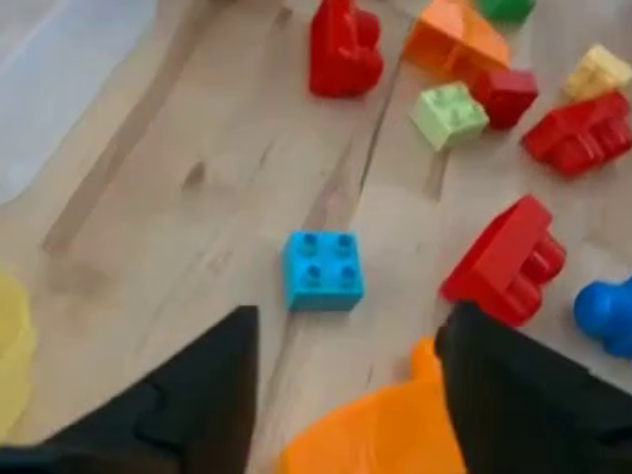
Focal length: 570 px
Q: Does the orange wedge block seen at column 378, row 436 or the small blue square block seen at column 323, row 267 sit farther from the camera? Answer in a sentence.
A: That would be the small blue square block.
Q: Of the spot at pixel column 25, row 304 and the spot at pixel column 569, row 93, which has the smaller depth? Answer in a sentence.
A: That's the spot at pixel column 25, row 304.
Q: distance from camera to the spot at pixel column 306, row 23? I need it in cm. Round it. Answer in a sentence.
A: It's 37cm away.
